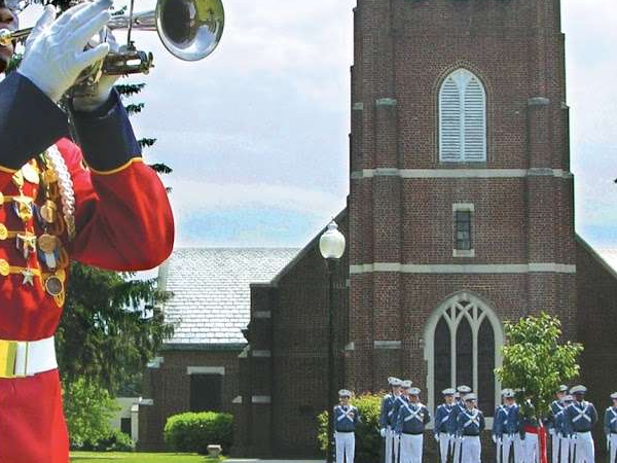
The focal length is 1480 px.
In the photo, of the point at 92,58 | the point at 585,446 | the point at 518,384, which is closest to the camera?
the point at 92,58

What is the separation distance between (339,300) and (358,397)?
8893 millimetres

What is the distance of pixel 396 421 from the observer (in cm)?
3169

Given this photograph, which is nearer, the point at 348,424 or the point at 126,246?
the point at 126,246

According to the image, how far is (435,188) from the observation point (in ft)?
155

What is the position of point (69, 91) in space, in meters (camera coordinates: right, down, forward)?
(-0.67, -0.40, 4.16)

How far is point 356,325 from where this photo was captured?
46477 millimetres

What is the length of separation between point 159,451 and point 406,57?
18.4 meters

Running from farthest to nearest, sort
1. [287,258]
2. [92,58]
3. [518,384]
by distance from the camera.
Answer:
[287,258], [518,384], [92,58]

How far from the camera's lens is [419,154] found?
47.1 metres

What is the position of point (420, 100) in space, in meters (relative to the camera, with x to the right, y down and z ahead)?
(3.55, -4.17, 47.06)

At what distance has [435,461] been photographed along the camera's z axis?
44564mm

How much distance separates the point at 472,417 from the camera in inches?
1213

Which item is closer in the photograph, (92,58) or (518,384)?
(92,58)

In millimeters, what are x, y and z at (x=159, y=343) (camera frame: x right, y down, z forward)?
(-4358, 3271, 43469)

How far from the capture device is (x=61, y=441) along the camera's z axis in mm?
4326

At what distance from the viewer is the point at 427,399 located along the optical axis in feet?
149

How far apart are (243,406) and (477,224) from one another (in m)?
11.0

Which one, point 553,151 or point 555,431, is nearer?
point 555,431

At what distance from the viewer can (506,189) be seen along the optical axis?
47194 mm

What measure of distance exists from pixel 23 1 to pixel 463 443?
2790 cm

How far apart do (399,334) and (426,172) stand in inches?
209

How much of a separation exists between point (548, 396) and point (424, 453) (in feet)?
65.8
